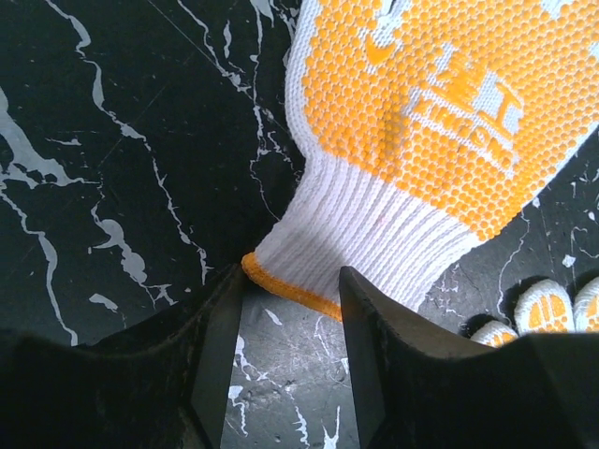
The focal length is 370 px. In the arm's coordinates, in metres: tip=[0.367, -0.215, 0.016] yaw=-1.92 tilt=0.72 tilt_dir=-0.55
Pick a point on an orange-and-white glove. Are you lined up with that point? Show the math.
Orange-and-white glove: at (437, 111)
Going straight down, the gripper lands at: (290, 273)
Error right in the image ≈ 0.056 m
Error up in the image ≈ 0.064 m
Image right, in the arm's axes = (cos(yaw), sin(yaw)) = (cos(-1.92), sin(-1.92)) = (-0.342, -0.940)
Image up, in the arm's axes = (-sin(yaw), cos(yaw)) = (0.940, -0.342)
Move = error right * image right + error up * image up = 0.056 * (-0.342, -0.940) + 0.064 * (0.940, -0.342) = (0.041, -0.075) m
New position = tip + move = (0.367, -0.215) + (0.041, -0.075) = (0.408, -0.290) m
Length of the move = sqrt(0.041^2 + (-0.075)^2) = 0.085 m
Lined up (within 0.02 m)? 0.085 >= 0.02, so no
